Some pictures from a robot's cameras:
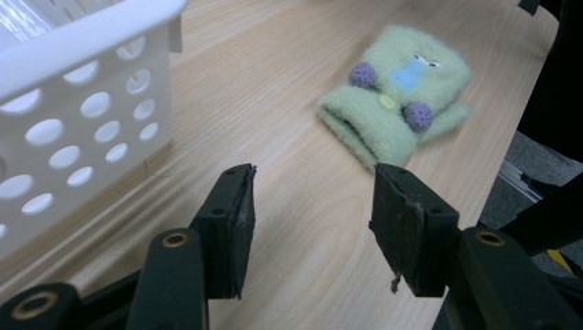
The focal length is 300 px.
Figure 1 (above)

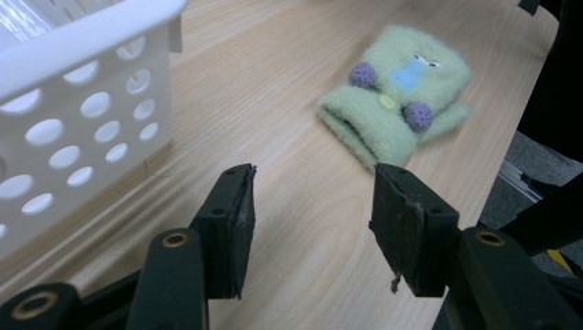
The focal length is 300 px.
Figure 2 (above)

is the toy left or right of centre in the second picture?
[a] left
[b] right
[b]

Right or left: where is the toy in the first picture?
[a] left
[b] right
[b]

